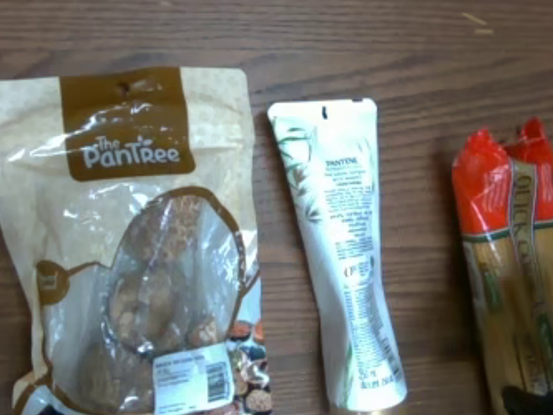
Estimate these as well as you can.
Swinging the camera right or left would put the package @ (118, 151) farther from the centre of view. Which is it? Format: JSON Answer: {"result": "right"}
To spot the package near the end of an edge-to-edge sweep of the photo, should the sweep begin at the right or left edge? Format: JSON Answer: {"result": "right"}
